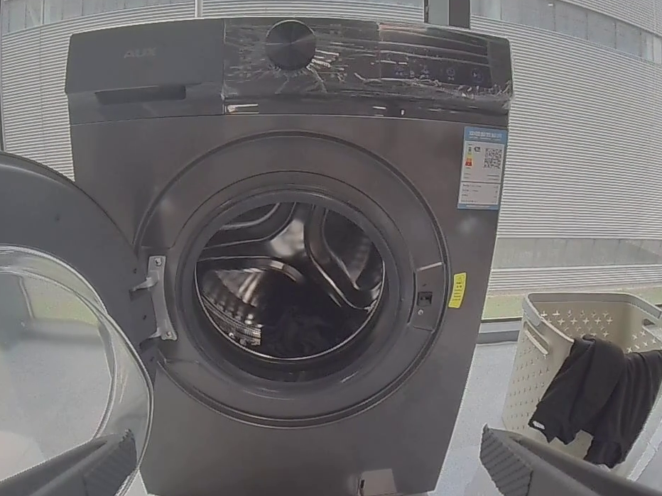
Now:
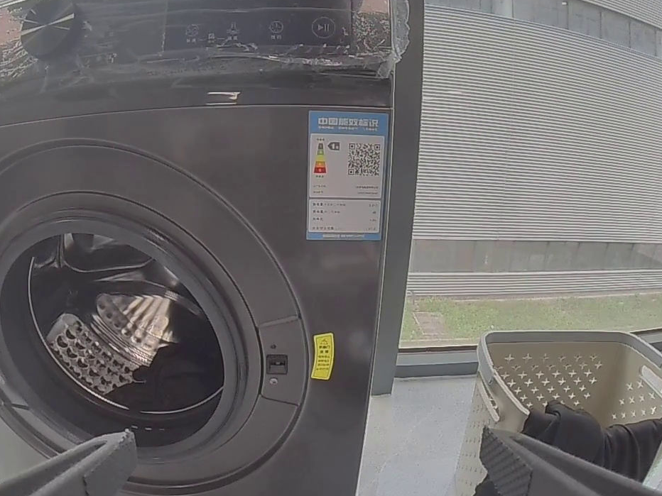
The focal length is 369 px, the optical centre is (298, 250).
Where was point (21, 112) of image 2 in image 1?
[255, 105]
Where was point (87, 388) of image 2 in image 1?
[236, 343]
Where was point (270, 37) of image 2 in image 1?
[447, 78]
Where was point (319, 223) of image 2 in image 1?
[465, 197]
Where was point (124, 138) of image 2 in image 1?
[343, 134]
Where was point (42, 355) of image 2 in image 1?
[201, 315]
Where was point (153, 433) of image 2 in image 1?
[306, 372]
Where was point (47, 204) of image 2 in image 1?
[266, 179]
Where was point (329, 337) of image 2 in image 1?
[463, 275]
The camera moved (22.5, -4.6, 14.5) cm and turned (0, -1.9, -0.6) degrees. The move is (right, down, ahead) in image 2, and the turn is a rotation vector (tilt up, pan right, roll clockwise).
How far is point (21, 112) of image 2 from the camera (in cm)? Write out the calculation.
In image 1: (255, 105)
Lens distortion: too large to triangulate
Estimated depth: about 28.5 cm
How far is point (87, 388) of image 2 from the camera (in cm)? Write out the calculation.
In image 1: (236, 343)
Lens distortion: too large to triangulate
Estimated depth: about 48.2 cm
